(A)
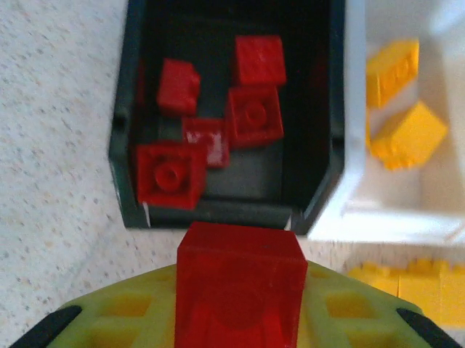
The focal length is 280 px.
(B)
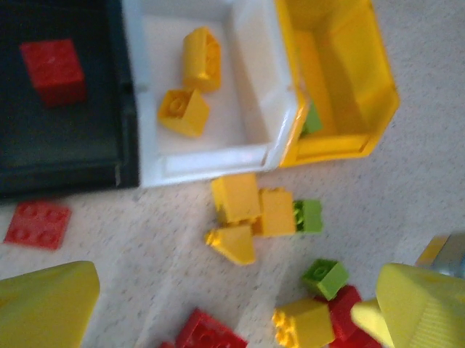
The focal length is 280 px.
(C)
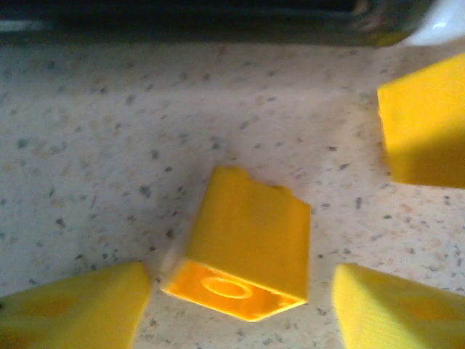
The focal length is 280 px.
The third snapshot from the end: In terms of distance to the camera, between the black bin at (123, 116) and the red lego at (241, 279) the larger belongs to the black bin.
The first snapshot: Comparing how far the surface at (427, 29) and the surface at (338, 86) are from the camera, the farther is the surface at (427, 29).
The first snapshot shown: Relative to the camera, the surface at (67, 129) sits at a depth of 8.2 in.
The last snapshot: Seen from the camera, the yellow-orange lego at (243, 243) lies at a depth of 2.9 in.
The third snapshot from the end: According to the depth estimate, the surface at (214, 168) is 8.5 in from the camera.
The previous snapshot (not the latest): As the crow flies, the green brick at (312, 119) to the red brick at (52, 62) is 8.8 in.
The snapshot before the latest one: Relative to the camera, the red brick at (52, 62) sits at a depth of 7.7 in.
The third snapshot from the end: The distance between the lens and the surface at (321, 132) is 6.3 in.
